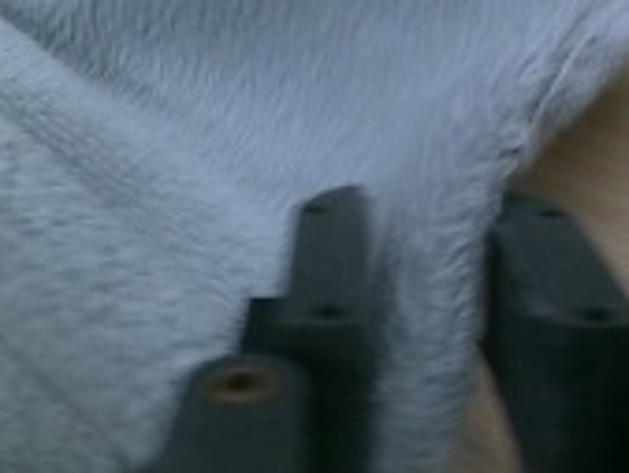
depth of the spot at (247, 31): 159 millimetres
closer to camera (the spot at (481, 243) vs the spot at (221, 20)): The spot at (481, 243)
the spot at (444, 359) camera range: 92 millimetres
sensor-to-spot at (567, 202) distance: 147 millimetres
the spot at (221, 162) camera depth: 145 millimetres
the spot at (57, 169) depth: 120 millimetres
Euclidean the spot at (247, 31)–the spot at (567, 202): 70 millimetres
